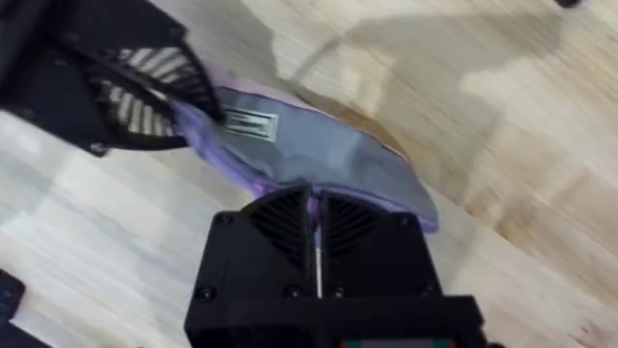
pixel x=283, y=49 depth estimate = 31.1 centimetres.
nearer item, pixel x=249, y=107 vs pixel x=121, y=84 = Pixel x=121, y=84.
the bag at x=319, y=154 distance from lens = 21.7 centimetres.
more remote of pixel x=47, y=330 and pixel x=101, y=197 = Pixel x=47, y=330.
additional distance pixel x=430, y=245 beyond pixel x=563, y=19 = 7.1 centimetres.
